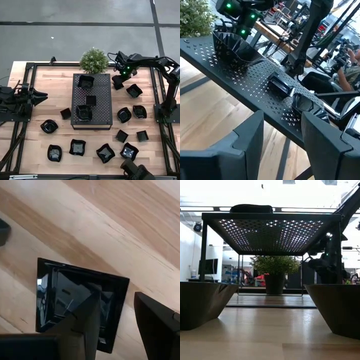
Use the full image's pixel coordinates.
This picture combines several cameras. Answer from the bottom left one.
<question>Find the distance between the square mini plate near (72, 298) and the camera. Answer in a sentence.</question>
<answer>The depth at the square mini plate near (72, 298) is 134 mm.</answer>
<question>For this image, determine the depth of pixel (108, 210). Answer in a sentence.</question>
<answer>Judging by eye, pixel (108, 210) is 108 mm from the camera.</answer>
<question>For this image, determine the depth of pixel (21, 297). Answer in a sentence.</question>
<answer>Looking through the camera, pixel (21, 297) is about 149 mm away.</answer>
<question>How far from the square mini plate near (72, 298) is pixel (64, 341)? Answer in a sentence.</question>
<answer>Pixel (64, 341) and the square mini plate near (72, 298) sit about 96 mm from each other.</answer>
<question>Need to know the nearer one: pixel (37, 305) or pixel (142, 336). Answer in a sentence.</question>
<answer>From the camera's viewpoint, the closer of pixel (37, 305) and pixel (142, 336) is pixel (142, 336).</answer>
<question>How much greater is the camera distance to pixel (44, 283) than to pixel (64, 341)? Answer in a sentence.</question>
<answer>The depth offset of pixel (44, 283) relative to pixel (64, 341) is 99 mm.</answer>
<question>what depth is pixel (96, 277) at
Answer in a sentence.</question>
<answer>Pixel (96, 277) lies at roughly 124 mm from the camera.</answer>
